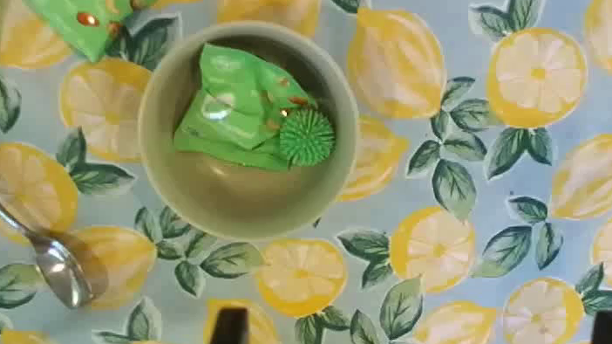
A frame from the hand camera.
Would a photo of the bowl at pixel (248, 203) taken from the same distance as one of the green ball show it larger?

Yes

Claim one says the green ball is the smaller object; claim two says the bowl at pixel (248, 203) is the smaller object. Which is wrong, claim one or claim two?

Claim two

